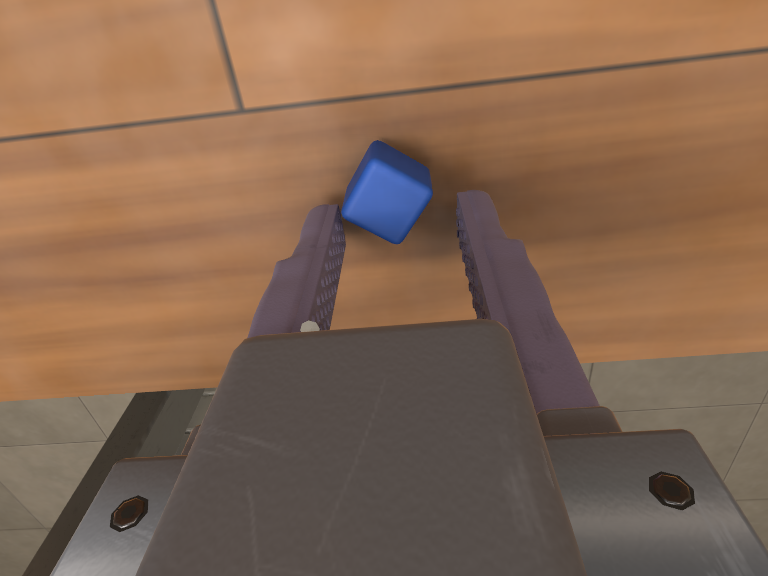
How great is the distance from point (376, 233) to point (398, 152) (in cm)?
3.0

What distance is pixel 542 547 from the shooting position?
30 millimetres

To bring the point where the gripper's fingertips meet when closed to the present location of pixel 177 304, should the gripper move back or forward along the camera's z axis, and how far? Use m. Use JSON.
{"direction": "forward", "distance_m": 0.039}

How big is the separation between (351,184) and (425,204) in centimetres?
2.8

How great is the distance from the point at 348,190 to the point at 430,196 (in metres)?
0.030

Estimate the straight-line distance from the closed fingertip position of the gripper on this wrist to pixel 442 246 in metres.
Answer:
0.028

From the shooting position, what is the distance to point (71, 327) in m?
0.215

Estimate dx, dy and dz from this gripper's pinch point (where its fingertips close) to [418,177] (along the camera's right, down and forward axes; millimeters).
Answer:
(6, -11, -16)

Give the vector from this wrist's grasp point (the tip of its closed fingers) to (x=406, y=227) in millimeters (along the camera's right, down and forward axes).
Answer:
(2, 4, -11)

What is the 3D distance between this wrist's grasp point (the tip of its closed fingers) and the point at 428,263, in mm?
31

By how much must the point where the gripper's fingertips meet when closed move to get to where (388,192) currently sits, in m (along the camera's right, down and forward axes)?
(-0.004, -0.006, -0.018)

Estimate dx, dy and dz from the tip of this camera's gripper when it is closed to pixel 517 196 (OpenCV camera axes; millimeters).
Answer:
(45, -10, 7)

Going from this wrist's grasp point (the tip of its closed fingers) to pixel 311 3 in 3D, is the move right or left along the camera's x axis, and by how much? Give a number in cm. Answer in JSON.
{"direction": "left", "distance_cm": 2.8}

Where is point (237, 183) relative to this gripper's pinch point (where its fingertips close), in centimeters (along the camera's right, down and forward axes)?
(-6.0, -1.4, 0.7)

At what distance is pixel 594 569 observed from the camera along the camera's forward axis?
48 millimetres

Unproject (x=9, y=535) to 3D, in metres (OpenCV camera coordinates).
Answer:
(-1.507, 0.996, 1.862)

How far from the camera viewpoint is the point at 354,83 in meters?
0.153

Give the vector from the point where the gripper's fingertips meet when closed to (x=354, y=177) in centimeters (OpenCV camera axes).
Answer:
(-1.6, -1.4, -0.6)

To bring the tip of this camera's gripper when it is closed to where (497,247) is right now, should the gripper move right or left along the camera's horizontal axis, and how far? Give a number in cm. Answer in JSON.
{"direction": "right", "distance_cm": 2.5}

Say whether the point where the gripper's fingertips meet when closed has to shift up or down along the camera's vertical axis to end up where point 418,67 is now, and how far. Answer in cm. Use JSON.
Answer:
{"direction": "up", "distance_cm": 4.6}
